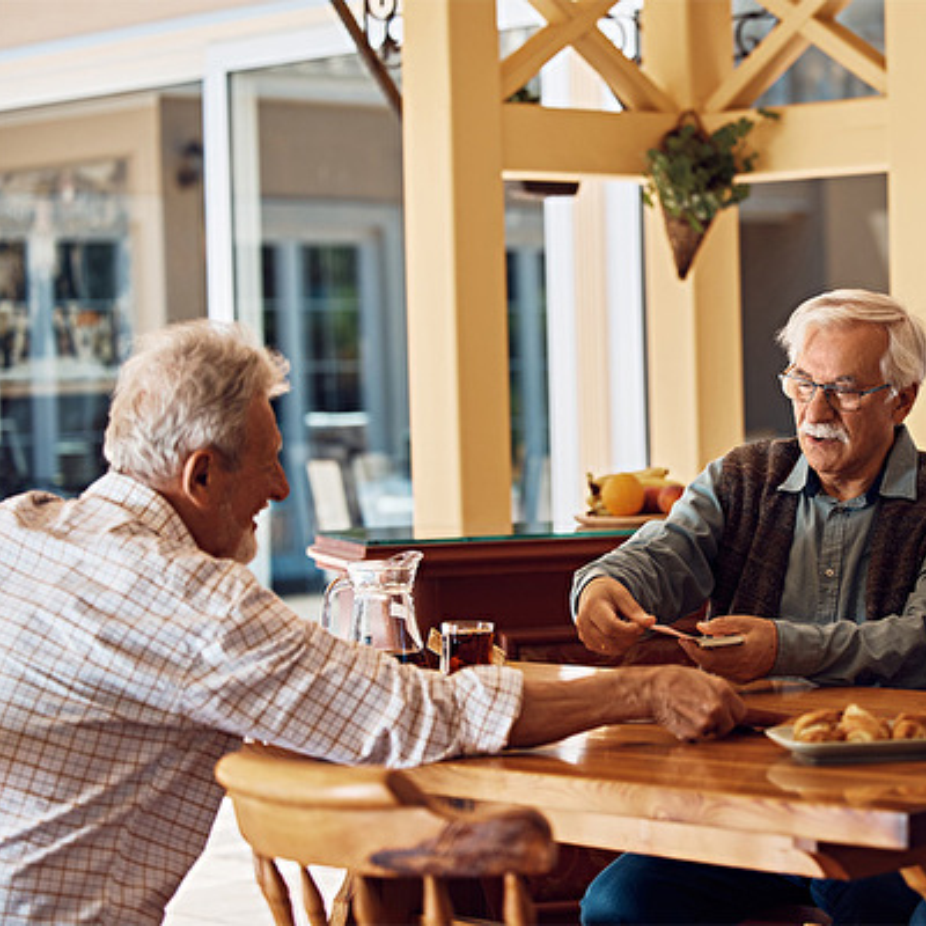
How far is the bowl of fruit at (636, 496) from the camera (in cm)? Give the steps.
Opposite edges: (585, 503), (683, 491)
Actual size ≈ 23.6 cm
Size in pixels = √((683 - 585)² + (503 - 491)²) = 99 px
Focal length ≈ 1680 px
Depth = focal length × actual size / size in pixels = 1680 × 23.6 / 99 = 400.5 cm
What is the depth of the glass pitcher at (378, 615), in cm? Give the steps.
Opposite edges: (409, 550), (409, 663)
Actual size ≈ 15.3 cm
Size in pixels = 663 - 550 = 113 px
Depth = focal length × actual size / size in pixels = 1680 × 15.3 / 113 = 227.5 cm
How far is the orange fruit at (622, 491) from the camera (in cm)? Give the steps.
Opposite edges: (598, 494), (645, 494)
Actual size ≈ 11.0 cm
Size in pixels = 645 - 598 = 47 px
Depth = focal length × actual size / size in pixels = 1680 × 11.0 / 47 = 393.2 cm
